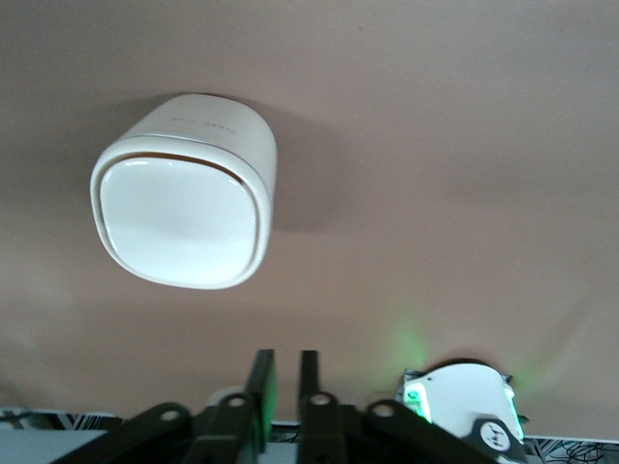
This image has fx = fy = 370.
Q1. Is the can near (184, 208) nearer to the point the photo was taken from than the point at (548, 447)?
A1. yep

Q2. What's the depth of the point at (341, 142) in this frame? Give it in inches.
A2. about 15.1 in

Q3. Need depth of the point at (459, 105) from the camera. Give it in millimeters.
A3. about 360 mm

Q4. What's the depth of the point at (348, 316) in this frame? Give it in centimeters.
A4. about 54.6 cm

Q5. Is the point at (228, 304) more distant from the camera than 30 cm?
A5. yep

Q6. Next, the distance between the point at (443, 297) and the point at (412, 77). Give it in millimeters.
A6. about 306 mm

